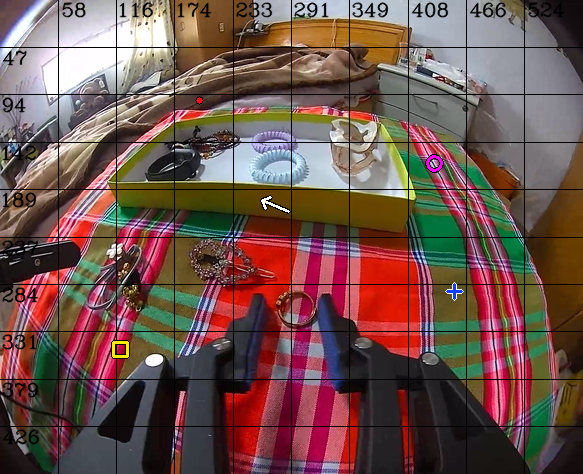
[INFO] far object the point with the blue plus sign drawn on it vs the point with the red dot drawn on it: The point with the red dot drawn on it.
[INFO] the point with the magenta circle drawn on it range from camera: 22.7 centimetres.
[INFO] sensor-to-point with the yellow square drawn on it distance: 10.3 centimetres.
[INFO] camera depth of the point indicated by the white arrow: 15.6 centimetres.
